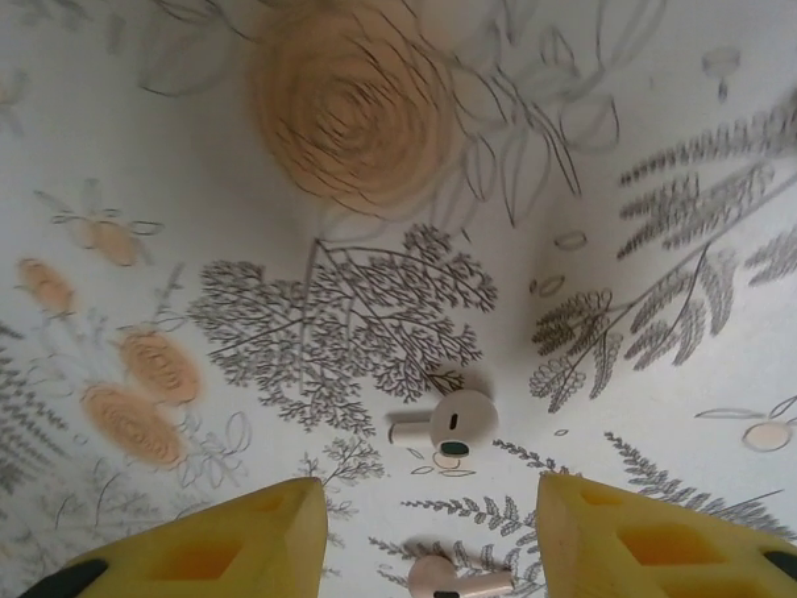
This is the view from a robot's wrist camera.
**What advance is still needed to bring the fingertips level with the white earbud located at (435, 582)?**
around 35mm

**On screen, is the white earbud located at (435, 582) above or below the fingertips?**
below

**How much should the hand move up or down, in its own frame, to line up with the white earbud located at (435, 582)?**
down by 71mm

